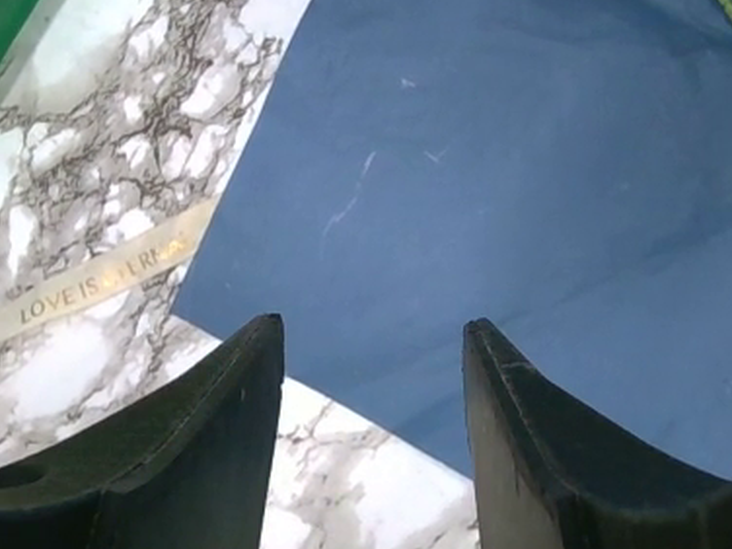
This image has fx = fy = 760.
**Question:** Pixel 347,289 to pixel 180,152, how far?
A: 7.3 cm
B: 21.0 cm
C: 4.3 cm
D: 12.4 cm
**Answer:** D

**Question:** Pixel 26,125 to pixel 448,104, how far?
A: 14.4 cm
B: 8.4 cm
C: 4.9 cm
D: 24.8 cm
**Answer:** D

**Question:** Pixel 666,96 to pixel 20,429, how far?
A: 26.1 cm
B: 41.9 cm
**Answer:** B

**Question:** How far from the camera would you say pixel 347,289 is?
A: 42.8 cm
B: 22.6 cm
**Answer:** A

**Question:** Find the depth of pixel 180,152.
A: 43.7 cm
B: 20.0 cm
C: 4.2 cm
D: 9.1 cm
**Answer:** A

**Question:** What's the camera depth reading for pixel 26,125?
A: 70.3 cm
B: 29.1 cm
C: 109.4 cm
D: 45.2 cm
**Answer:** D

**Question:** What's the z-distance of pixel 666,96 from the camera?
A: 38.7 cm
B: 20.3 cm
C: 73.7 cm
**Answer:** A

